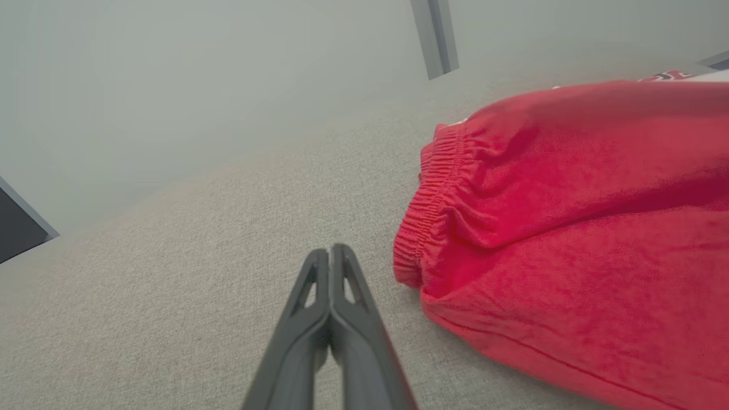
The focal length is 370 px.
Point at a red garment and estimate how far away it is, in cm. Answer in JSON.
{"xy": [604, 248], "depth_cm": 15.6}
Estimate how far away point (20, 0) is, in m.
0.618
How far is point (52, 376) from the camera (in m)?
0.284
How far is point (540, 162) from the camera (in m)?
0.184
